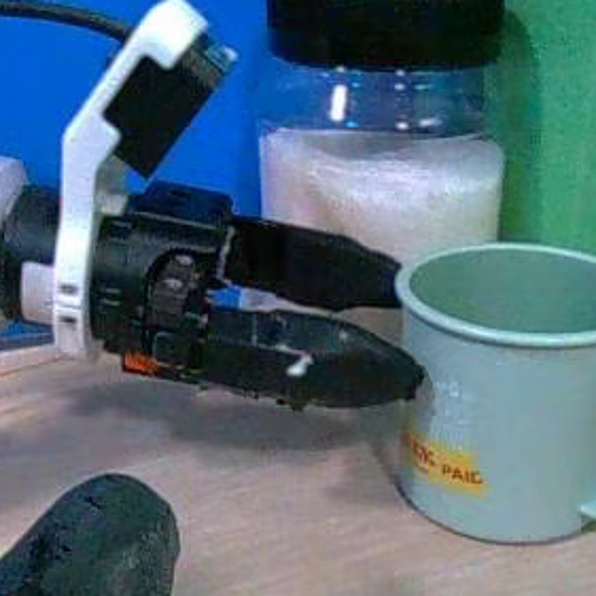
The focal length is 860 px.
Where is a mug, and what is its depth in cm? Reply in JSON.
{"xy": [533, 401], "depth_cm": 26.0}
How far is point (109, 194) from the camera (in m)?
0.265
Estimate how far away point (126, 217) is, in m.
0.269
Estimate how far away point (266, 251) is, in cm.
33.7
